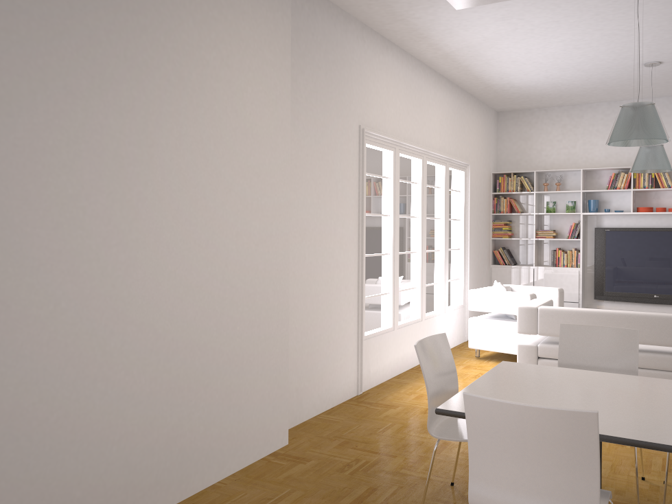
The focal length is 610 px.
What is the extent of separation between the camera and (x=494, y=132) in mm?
9740

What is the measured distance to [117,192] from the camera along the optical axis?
3.02 meters

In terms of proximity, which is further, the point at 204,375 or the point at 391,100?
the point at 391,100

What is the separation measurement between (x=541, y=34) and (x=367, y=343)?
11.5 ft

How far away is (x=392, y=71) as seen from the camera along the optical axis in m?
6.29

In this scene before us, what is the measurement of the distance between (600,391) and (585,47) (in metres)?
4.55

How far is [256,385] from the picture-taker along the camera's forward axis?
4.07 meters

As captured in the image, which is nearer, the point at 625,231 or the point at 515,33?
the point at 515,33

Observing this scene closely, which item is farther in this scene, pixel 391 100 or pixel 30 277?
pixel 391 100

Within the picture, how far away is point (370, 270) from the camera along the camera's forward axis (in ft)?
19.8

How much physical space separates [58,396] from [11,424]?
0.76 ft

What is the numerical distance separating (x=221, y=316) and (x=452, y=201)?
509 centimetres

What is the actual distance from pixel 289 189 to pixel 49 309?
2015 mm

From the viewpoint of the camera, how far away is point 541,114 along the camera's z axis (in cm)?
957

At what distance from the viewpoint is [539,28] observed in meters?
5.82

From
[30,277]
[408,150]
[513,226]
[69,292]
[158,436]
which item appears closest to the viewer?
[30,277]

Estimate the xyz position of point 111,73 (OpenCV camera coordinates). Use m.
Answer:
(-1.10, -0.88, 2.97)

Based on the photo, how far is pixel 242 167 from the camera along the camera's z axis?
3878 millimetres

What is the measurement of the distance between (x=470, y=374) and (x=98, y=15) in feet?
16.9

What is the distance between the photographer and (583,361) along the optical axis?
3983mm

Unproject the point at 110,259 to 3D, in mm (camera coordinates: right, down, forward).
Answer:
(-1113, 35, 2995)

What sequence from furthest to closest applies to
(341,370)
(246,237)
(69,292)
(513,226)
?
(513,226), (341,370), (246,237), (69,292)

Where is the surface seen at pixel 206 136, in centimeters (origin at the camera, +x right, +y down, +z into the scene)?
(-76, -68, 358)
